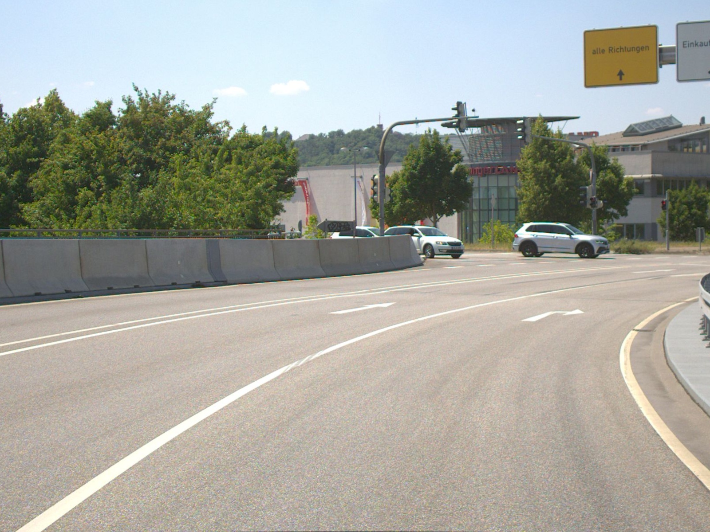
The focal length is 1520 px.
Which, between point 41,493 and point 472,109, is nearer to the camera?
point 41,493

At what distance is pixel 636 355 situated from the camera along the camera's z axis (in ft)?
65.9

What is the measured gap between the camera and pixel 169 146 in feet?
189

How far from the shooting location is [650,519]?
8512 mm

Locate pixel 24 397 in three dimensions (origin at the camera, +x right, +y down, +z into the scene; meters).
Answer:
(-3.04, 1.20, 13.95)

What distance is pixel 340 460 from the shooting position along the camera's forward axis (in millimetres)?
10548

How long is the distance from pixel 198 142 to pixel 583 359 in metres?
41.8

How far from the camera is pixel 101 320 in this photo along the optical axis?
24639mm

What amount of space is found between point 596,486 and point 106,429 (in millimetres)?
4234

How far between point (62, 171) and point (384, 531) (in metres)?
51.8

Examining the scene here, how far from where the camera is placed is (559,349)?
68.7 feet

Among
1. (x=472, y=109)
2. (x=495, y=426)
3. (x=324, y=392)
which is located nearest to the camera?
(x=495, y=426)

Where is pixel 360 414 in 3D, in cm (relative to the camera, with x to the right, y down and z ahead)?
(4, 129, 1334)

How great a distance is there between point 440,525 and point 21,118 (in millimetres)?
65308

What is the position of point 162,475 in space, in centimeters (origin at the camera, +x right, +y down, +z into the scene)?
(-123, 133, 971)

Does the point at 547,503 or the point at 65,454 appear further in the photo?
the point at 65,454

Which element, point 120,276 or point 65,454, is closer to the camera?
point 65,454

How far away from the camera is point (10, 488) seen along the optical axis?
29.8ft

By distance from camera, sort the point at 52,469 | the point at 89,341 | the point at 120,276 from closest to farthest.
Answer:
the point at 52,469
the point at 89,341
the point at 120,276

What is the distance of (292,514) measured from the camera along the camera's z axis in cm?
848

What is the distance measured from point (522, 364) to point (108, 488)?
10022 millimetres

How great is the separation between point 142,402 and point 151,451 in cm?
297

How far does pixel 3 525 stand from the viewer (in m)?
8.06
